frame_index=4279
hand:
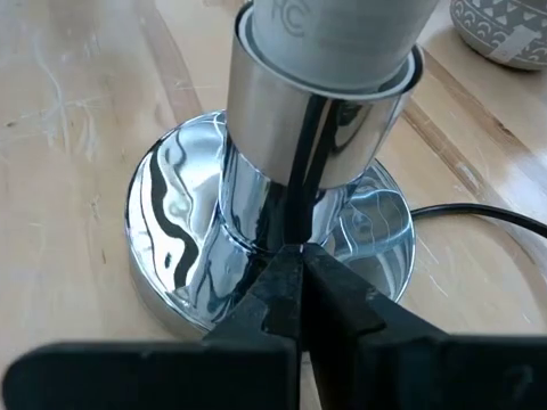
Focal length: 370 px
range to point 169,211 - 14.6 centimetres
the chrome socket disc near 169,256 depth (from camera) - 13.8 centimetres
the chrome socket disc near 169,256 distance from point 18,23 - 22.8 centimetres
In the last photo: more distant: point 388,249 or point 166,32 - Point 166,32
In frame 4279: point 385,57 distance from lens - 8.8 centimetres
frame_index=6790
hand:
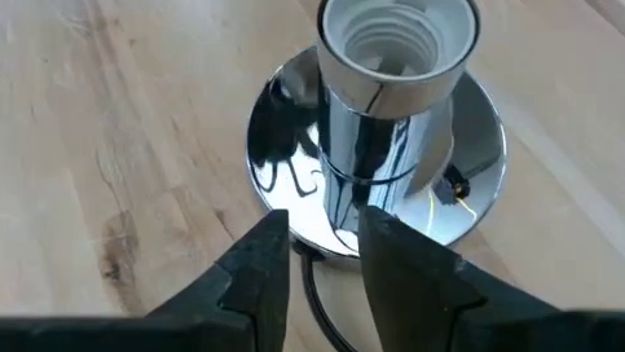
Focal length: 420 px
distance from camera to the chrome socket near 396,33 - 11.6 centimetres
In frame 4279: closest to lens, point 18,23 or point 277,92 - Point 277,92
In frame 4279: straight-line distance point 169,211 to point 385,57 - 9.7 centimetres
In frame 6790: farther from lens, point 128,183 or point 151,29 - Point 151,29
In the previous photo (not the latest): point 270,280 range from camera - 8.1 centimetres
